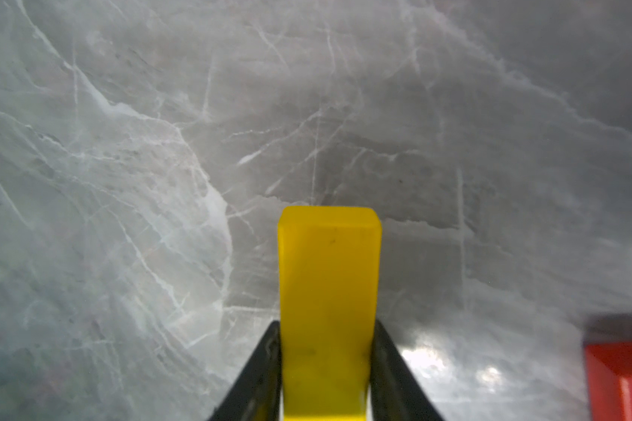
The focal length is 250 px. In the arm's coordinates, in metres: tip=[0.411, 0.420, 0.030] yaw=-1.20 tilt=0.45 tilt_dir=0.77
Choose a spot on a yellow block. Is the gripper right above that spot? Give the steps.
Yellow block: pixel (325, 351)
Where the gripper would land: (315, 336)
Error right in the image ~ 0.005 m
Error up in the image ~ 0.005 m (measured parallel to the ground, though from here the point appears below the landing spot)
Image right, in the arm's axes = (cos(yaw), sin(yaw)) = (cos(-1.20), sin(-1.20)) = (0.362, -0.932)
Image up, in the arm's axes = (-sin(yaw), cos(yaw)) = (0.932, 0.362)
Move = error right * image right + error up * image up = 0.005 * (0.362, -0.932) + 0.005 * (0.932, 0.362) = (0.006, -0.003) m
New position = tip + move = (0.411, 0.420) + (0.006, -0.003) = (0.417, 0.417) m
Distance to move = sqrt(0.006**2 + (-0.003)**2) = 0.007 m
Lined up (within 0.02 m)? 0.007 < 0.02, so yes
